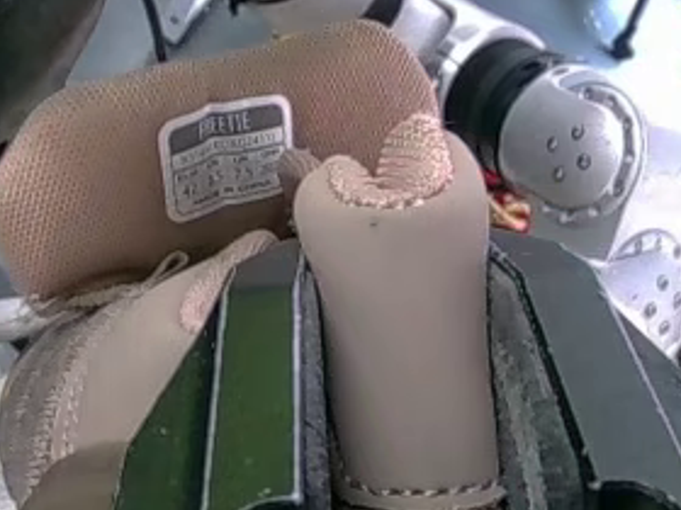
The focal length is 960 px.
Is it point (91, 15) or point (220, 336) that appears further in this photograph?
point (91, 15)

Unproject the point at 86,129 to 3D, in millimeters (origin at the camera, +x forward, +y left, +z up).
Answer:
(122, 33, 16)

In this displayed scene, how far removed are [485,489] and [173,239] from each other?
60mm

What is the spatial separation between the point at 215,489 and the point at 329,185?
3.3cm

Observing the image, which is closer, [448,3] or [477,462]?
[477,462]

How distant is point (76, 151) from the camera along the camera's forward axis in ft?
0.40

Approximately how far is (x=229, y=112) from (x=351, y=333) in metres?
0.05

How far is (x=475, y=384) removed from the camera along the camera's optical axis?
0.282 feet

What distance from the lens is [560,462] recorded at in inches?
2.67

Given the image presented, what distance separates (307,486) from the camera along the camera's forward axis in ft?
0.22

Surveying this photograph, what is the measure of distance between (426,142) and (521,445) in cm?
3.1

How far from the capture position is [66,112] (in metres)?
0.12

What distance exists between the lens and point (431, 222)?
0.08m

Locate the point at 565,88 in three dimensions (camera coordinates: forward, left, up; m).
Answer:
(0.384, -0.091, 0.068)

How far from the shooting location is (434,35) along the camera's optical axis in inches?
16.93

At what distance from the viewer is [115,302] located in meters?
0.12

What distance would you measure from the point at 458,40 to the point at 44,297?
0.33 metres

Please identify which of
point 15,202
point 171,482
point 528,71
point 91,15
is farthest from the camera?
point 528,71

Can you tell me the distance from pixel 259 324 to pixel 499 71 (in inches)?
13.82

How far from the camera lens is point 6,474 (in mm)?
116

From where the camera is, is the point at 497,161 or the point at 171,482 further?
the point at 497,161

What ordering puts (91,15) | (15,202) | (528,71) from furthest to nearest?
(528,71) → (91,15) → (15,202)

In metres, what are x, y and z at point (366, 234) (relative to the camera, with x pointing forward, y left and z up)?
(0.084, -0.002, 0.002)
